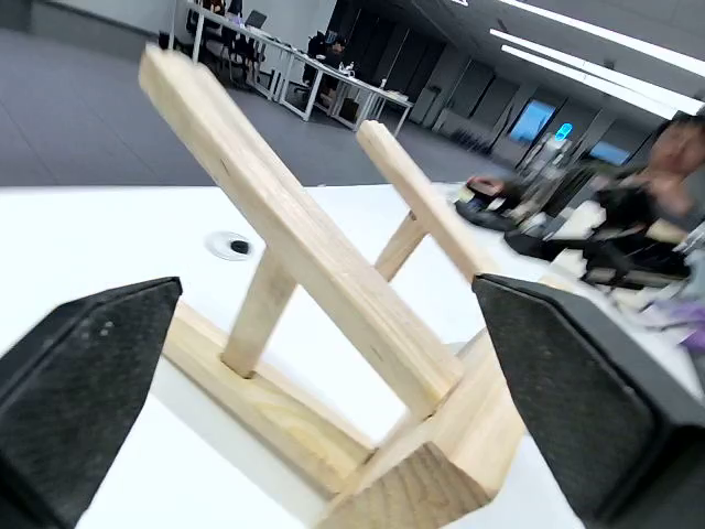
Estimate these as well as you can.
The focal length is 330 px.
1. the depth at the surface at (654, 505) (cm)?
4.5cm, roughly.
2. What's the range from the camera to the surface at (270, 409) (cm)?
The surface at (270, 409) sits about 22.7cm away.
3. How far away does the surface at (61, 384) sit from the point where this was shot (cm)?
The depth is 5.8cm.
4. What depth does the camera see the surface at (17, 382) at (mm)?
Roughly 51mm from the viewpoint.
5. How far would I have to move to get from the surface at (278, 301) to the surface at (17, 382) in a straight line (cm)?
Looks like 14.2cm.
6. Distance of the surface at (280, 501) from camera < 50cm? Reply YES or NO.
YES
